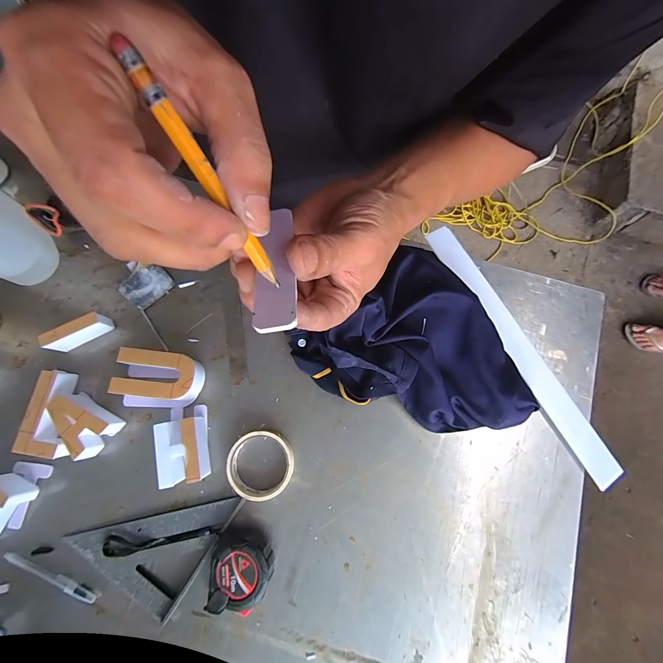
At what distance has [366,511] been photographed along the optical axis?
45.9 centimetres

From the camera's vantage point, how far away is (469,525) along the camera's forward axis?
0.455 metres

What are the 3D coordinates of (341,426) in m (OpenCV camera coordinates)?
(0.014, 0.142, 0.480)

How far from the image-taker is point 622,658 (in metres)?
1.093

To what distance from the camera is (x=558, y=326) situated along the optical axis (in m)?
0.525

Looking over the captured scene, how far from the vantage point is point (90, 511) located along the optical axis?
451 mm

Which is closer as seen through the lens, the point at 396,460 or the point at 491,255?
the point at 396,460

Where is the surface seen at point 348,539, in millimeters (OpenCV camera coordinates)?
(24, 293, 450)

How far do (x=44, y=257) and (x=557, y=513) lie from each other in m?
0.868

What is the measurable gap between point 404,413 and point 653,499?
145.2cm

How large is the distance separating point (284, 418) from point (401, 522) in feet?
0.734

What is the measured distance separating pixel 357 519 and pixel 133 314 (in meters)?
0.466

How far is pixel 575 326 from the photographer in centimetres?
52.2

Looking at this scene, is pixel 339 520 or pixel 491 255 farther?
pixel 491 255

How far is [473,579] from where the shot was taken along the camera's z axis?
441 mm

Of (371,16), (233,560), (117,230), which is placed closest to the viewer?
(117,230)

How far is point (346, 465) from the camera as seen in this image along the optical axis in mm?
470

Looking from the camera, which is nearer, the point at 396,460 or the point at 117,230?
the point at 117,230

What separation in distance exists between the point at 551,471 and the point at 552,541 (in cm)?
9.4

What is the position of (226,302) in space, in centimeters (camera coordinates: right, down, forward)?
(-16.9, -4.8, 51.7)

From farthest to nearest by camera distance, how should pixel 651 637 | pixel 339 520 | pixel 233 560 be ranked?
pixel 651 637
pixel 339 520
pixel 233 560

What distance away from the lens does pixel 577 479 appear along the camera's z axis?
477mm

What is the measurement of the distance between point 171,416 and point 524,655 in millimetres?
581
